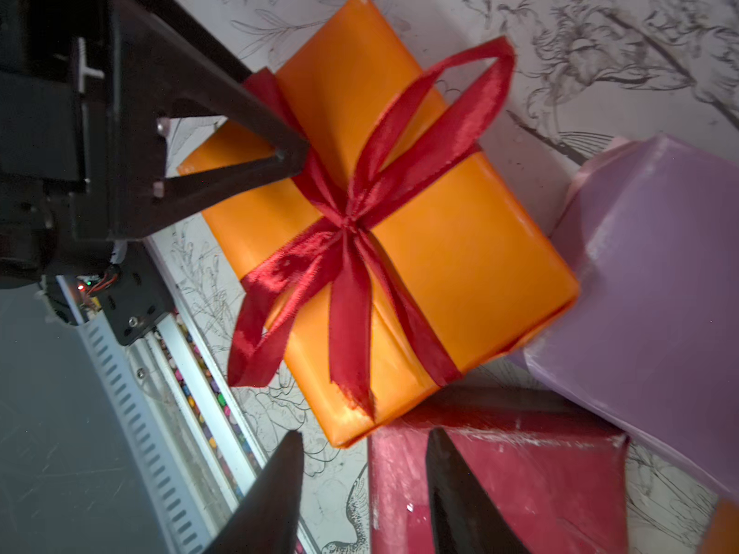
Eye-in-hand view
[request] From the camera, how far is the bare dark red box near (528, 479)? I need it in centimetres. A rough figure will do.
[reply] 17
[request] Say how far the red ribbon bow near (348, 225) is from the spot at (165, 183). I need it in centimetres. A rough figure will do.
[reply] 8
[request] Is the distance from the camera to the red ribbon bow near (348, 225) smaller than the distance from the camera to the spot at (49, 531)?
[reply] yes
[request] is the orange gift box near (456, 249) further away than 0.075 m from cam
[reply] yes
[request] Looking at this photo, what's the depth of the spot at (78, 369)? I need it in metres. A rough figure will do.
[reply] 0.34
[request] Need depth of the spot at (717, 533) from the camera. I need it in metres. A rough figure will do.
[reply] 0.21
